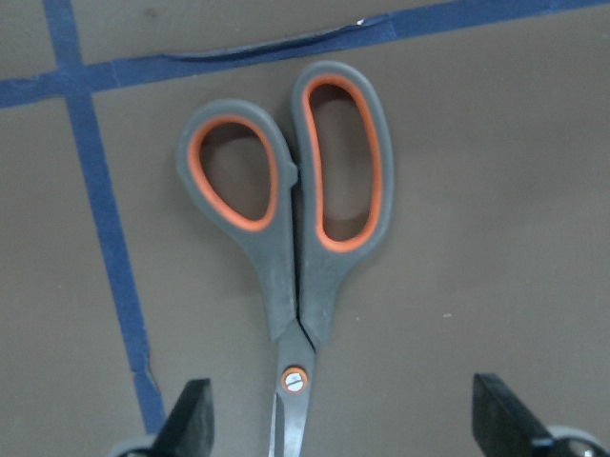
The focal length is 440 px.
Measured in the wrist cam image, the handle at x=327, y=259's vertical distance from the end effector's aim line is 46 millimetres up.
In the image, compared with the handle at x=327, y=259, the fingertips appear lower.
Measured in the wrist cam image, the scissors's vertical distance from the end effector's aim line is 22 millimetres up.
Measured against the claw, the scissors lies left.
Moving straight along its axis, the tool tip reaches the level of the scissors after 16 millimetres.
